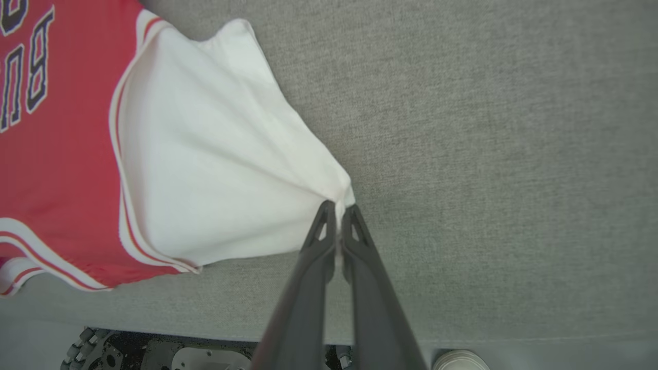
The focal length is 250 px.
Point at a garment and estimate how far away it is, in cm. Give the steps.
Pixel: (170, 170)
Edges: (176, 31), (176, 272)
Size in pixels = 272 - 31 = 241 px
Real size: about 13.3 cm
Depth = focal length * real size / size in pixels = 250 * 13.3 / 241 = 13.8 cm
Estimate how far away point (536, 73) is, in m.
0.108
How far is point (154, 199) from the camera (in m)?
0.134
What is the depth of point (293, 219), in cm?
12.3
